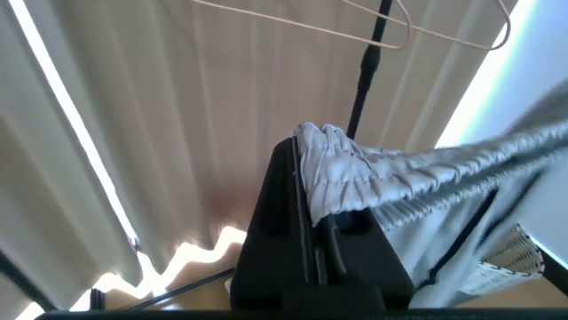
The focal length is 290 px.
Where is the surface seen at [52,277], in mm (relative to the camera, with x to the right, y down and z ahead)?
(-668, 347, 849)

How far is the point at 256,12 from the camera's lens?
649 millimetres

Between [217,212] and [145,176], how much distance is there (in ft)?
0.986

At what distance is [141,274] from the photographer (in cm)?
100.8

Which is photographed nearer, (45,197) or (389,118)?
(45,197)

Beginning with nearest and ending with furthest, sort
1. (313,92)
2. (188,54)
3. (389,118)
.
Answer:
(188,54) → (313,92) → (389,118)

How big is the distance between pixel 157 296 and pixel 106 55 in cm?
79.5

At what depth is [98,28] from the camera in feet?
1.801

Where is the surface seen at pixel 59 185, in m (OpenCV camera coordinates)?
(-0.550, 0.064, 0.722)

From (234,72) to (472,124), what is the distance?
3.593ft

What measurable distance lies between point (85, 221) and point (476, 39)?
141.1cm

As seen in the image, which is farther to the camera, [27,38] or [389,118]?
[389,118]

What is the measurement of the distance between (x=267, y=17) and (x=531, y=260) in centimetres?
85.0

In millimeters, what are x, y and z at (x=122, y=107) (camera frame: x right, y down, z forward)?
(-360, -120, 661)

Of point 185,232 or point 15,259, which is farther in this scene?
point 185,232

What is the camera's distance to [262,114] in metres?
0.828

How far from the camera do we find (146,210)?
86.8 centimetres

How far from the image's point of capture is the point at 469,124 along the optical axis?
1.266m

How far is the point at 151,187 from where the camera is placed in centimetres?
83.6

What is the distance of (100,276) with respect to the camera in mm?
981

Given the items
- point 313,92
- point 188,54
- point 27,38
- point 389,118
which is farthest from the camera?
point 389,118

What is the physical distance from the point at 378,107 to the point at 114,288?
1115 millimetres

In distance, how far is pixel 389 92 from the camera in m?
1.003
